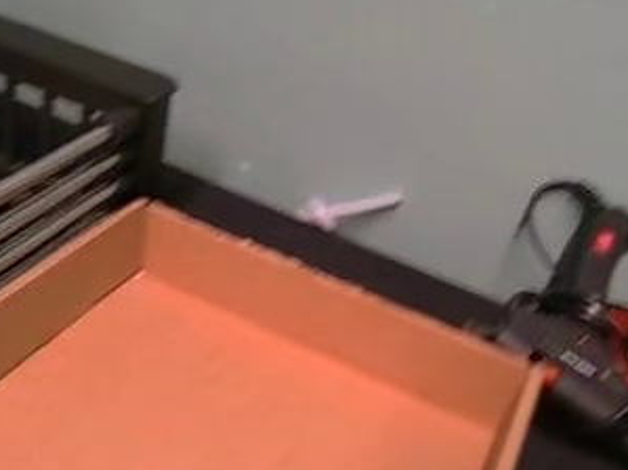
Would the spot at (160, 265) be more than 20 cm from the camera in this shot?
yes

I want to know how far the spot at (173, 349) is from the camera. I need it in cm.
36.8 cm

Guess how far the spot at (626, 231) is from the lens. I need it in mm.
388 mm

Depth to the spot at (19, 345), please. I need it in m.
0.336 m

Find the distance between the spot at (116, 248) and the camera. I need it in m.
0.382 m

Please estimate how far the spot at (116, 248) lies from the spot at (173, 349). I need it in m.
0.055 m

